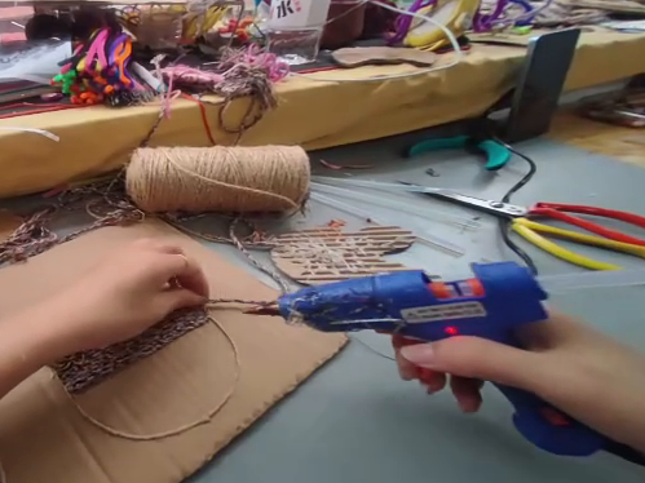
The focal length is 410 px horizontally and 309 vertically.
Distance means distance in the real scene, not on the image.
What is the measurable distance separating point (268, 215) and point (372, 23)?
45.9 centimetres

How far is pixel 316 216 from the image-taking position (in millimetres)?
430

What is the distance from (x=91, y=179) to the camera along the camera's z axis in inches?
15.55

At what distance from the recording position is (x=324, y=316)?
23.2 cm

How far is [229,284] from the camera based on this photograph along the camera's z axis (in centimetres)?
32.2

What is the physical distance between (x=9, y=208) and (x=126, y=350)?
0.816 feet

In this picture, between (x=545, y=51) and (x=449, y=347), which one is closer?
(x=449, y=347)

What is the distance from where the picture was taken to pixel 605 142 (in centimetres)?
68.4

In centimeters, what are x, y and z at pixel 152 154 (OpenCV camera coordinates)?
(-13.5, -10.0, 33.2)

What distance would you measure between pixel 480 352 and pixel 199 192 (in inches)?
9.12

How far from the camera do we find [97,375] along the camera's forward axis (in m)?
0.23

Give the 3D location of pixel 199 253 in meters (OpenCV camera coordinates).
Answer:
(-0.096, 0.016, 0.346)

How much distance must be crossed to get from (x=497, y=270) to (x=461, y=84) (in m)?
0.44

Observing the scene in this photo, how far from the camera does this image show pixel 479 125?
2.138 feet

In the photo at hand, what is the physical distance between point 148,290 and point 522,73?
1.806 ft

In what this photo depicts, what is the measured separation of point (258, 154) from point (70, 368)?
0.887 ft

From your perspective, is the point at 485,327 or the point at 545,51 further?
the point at 545,51

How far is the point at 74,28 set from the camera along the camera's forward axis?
51.2 cm

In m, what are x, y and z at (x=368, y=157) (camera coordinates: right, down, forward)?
(0.051, -0.134, 0.555)

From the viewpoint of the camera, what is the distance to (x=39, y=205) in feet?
1.17
